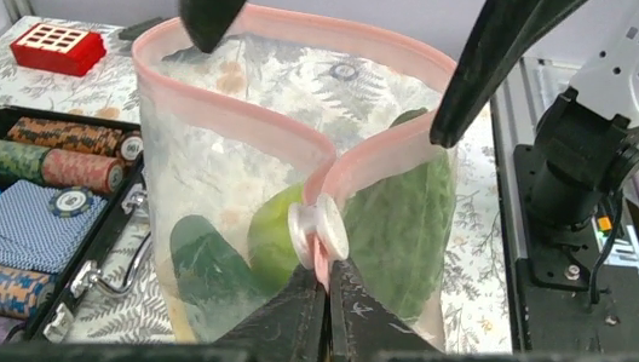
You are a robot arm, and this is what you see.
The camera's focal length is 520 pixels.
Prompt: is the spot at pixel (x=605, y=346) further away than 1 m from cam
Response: nope

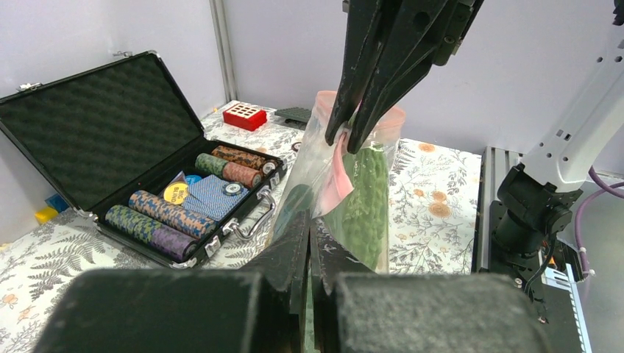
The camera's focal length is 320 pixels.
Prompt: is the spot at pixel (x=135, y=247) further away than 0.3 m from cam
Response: yep

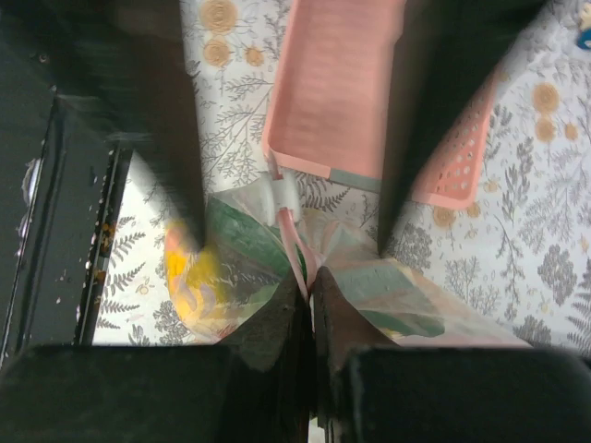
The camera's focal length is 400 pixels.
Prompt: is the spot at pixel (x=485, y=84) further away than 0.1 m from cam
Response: nope

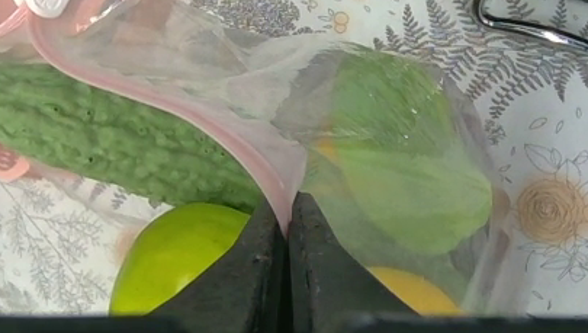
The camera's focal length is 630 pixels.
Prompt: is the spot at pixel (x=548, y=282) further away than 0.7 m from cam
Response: nope

